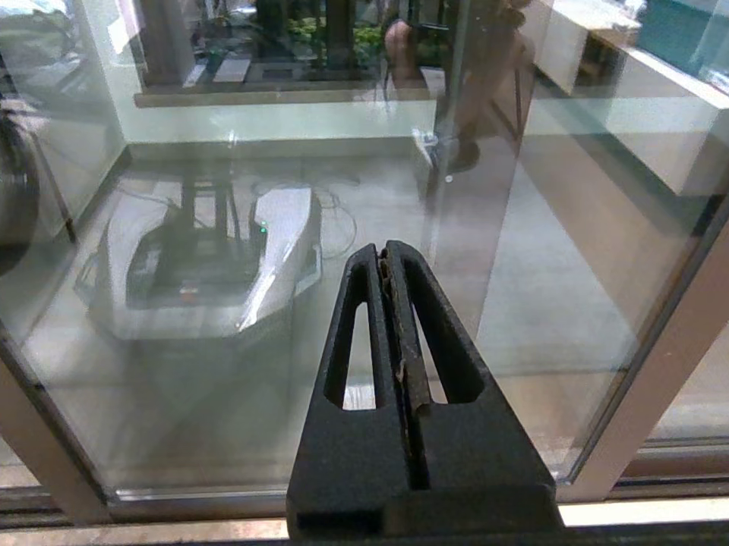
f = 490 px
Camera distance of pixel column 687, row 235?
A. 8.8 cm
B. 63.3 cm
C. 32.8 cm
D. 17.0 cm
B
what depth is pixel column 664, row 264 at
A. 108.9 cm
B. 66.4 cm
B
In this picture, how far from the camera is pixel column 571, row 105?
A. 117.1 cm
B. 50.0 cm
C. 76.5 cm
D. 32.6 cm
B
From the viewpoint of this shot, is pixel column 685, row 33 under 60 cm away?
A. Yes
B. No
A
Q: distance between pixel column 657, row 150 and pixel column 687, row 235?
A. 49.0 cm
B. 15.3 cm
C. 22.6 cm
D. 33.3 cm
B
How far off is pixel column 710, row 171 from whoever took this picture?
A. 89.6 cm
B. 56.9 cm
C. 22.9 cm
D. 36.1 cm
B
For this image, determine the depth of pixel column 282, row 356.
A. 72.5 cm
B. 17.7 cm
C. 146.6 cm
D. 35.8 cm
A
